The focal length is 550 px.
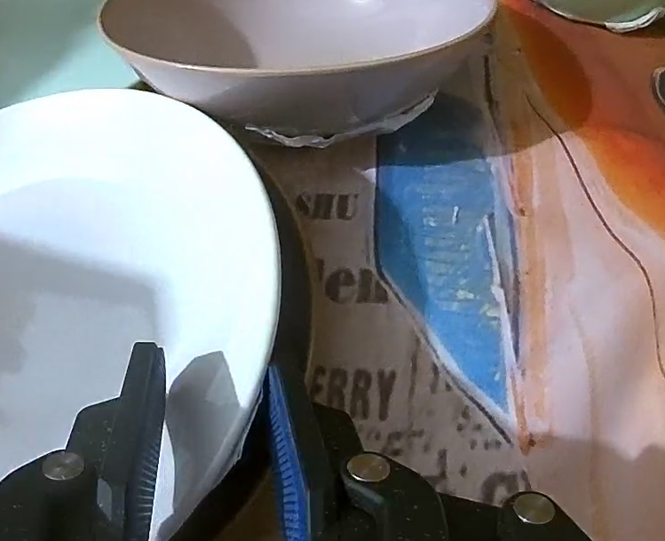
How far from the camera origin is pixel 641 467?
0.409 ft

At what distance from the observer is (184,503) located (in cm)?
9.7

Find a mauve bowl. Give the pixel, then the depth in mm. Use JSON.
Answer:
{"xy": [293, 24], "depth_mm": 254}

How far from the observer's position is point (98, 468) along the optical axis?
0.078m

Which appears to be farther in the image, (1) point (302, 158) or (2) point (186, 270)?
(1) point (302, 158)

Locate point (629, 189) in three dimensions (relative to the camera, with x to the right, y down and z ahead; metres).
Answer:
(0.115, -0.027, 0.186)

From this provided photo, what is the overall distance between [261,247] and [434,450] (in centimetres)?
6.9

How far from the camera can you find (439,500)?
77mm

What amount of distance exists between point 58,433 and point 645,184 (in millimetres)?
218

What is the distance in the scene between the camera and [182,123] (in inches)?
6.42

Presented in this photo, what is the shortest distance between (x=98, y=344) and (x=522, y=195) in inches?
5.98

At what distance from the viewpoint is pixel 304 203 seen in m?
0.197

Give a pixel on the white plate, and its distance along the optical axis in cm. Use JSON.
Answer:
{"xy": [43, 280], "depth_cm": 16.5}

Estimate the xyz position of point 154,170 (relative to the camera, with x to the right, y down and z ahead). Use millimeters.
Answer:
(-58, -33, 169)

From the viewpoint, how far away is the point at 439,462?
134 mm

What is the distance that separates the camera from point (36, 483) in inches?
2.73

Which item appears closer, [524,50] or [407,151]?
[407,151]

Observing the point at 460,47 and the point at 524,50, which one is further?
the point at 524,50

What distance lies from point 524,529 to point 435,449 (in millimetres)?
65

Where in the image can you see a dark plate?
(293, 280)
